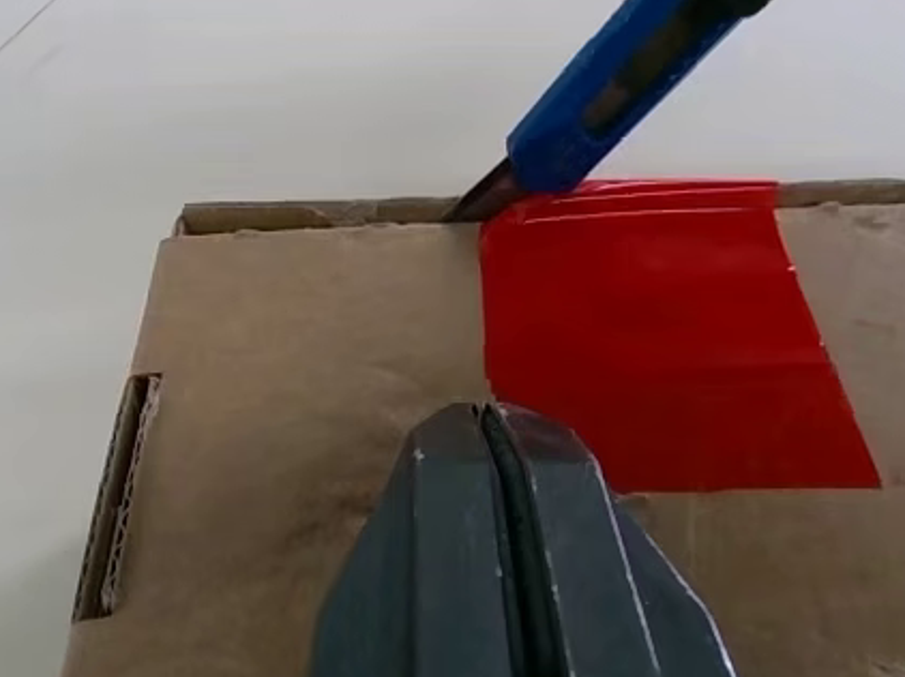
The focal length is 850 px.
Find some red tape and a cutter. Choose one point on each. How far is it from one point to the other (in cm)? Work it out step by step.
Red tape: pixel (663, 343), depth: about 11.7 cm
Cutter: pixel (663, 35), depth: about 10.9 cm
Offset in the image plane: about 4.0 cm
Depth offset = 11.7 - 10.9 = 0.8 cm
Distance = sqrt(offset in the image plane^2 + depth offset^2) = sqrt(4.0^2 + 0.8^2) = 4.1 cm
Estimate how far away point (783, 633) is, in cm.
9.0
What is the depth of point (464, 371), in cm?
11.4
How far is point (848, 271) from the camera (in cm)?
12.5
